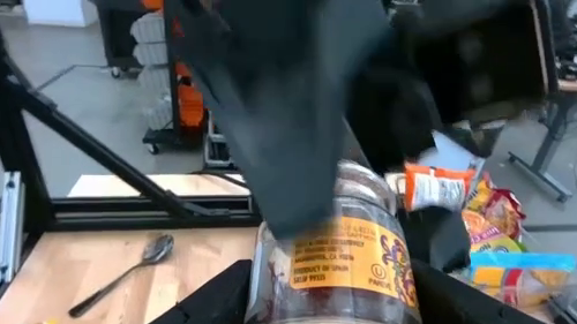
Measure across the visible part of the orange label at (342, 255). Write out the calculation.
True size ~ 2.7 cm
Edge pixels: (294, 248), (410, 266)
Apparent size = sqrt((410 - 294)**2 + (266 - 248)**2) = 117 px
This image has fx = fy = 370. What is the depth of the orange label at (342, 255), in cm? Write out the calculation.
Depth = focal length * true size / apparent size = 370 * 2.7 / 117 = 8.5 cm
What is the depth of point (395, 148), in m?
0.157
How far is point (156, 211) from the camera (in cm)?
62.1
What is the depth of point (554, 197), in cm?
252.6
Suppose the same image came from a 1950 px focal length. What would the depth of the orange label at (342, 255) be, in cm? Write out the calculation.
Depth = focal length * true size / apparent size = 1950 * 2.7 / 117 = 45.0 cm
